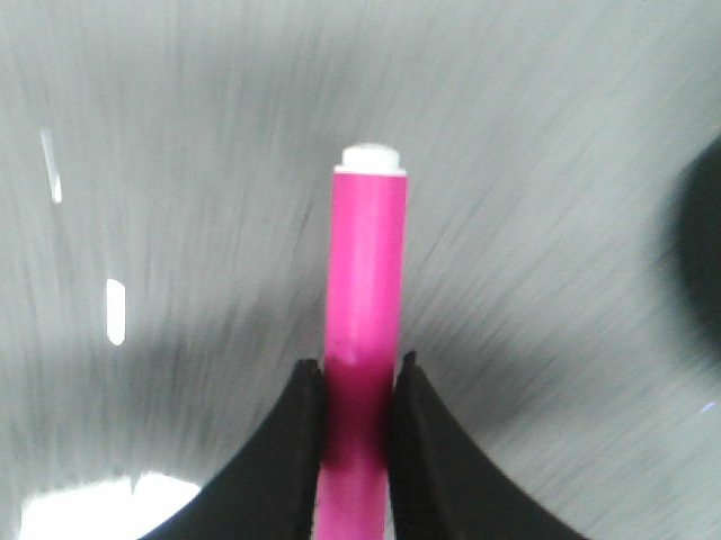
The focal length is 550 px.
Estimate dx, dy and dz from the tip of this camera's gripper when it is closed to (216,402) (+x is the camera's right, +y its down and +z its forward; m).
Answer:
(-0.041, 0.012, 0.044)

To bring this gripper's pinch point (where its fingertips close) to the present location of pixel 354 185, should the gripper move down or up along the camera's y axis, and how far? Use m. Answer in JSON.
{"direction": "up", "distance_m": 0.045}

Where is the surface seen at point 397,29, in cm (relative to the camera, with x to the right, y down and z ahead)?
(1.1, -6.9, 17.6)

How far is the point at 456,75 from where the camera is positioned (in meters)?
0.180

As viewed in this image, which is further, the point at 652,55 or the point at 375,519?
the point at 652,55

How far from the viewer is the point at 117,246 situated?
16.0cm

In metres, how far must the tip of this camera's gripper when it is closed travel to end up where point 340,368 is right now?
0.014

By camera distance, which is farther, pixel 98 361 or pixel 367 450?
pixel 98 361

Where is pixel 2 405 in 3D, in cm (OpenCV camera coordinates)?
(-9.7, 4.3, 15.1)

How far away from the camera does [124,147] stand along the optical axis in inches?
6.39

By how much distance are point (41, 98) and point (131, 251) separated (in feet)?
0.164

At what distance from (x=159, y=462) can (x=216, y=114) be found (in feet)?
0.333

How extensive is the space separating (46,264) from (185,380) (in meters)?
0.050

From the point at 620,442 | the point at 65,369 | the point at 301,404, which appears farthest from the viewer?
the point at 620,442

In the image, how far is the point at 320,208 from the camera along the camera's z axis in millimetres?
171

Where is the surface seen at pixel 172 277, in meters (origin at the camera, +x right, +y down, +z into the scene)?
(-0.055, 0.009, 0.161)

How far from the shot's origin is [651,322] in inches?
7.25

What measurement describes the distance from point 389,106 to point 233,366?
3.65 inches

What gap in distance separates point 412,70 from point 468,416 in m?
0.110

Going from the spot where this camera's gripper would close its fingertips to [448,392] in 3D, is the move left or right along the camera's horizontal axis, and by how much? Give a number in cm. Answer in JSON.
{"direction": "right", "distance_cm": 2.8}

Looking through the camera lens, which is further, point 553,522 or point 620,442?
point 620,442

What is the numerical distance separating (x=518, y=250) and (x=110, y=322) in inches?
4.92

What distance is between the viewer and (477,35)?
0.181m

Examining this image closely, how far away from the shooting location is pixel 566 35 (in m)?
0.186

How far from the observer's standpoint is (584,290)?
7.15 inches

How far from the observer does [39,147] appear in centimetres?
15.9

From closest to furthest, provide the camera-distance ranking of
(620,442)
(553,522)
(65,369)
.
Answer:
(553,522) → (65,369) → (620,442)
